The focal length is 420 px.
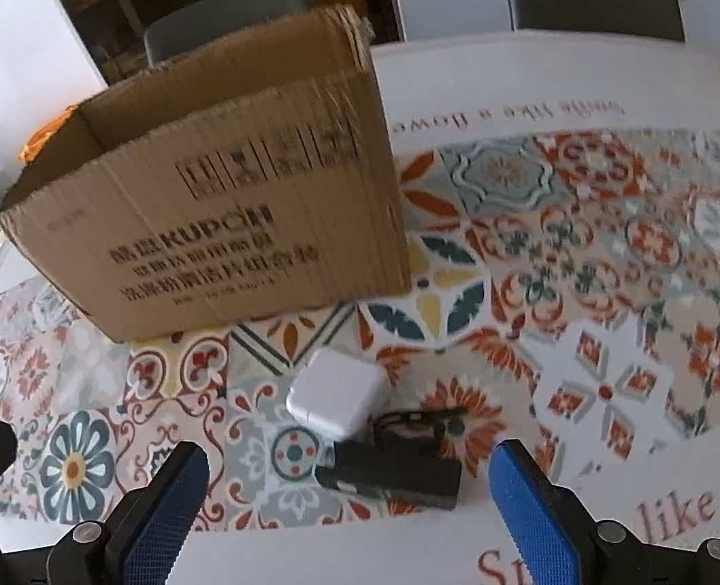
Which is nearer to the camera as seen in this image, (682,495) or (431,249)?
(682,495)

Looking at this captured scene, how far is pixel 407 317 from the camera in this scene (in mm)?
262

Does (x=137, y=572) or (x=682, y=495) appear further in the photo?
(x=682, y=495)

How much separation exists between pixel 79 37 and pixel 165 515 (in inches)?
51.25

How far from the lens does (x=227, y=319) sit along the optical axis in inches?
10.88

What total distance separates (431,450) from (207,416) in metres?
0.14

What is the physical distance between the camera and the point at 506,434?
0.675 feet

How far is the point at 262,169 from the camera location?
0.18 meters

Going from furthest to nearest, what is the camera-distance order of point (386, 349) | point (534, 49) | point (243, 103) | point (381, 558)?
1. point (534, 49)
2. point (386, 349)
3. point (381, 558)
4. point (243, 103)

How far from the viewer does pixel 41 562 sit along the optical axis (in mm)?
54

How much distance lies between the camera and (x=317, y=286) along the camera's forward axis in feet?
0.84

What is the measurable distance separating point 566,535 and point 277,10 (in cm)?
95.1

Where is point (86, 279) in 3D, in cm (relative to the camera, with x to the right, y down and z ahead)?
(-17.3, -1.2, 22.7)

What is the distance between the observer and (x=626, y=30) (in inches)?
20.00

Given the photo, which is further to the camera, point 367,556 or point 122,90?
point 122,90

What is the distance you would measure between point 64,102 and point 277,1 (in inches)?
44.35

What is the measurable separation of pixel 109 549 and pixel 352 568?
155mm

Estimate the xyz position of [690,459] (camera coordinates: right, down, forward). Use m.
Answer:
(0.189, 0.088, 0.169)

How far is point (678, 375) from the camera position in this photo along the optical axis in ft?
0.65

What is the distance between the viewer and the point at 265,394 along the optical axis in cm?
24.9

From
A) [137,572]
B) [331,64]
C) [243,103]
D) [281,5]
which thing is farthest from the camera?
[281,5]

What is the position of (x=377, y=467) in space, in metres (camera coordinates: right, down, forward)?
(0.008, 0.081, 0.183)

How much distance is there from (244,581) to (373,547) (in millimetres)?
75
